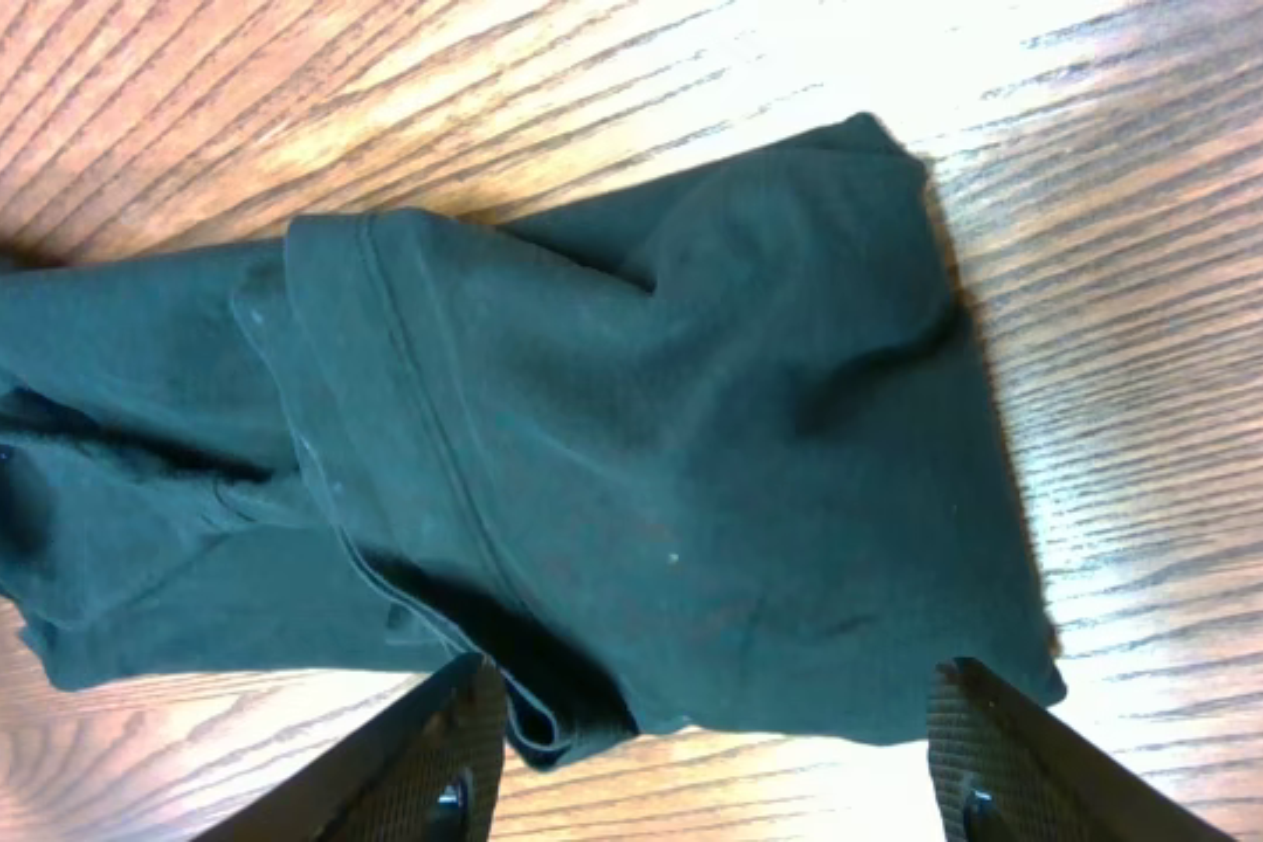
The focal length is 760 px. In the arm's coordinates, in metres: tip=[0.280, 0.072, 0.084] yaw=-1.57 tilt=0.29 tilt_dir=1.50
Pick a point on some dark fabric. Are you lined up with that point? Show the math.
Dark fabric: pixel (588, 443)
Spot straight below the gripper: (817, 443)
Offset right in the image ≈ -0.050 m
Offset up in the image ≈ -0.004 m
Image right, in the arm's axes = (cos(yaw), sin(yaw)) = (cos(-1.57), sin(-1.57)) = (0.001, -1.000)
Image up, in the arm's axes = (-sin(yaw), cos(yaw)) = (1.000, 0.001)
Move = offset right × image right + offset up × image up = -0.050 × (0.001, -1.000) + (-0.004) × (1.000, 0.001) = (-0.004, 0.050) m
Target = tip + move = (0.280, 0.072) + (-0.004, 0.050) = (0.276, 0.122) m
Distance to move = √((-0.004)² + 0.050²) = 0.050 m
Lined up (within 0.02 m)? 0.050 ≥ 0.02, so no
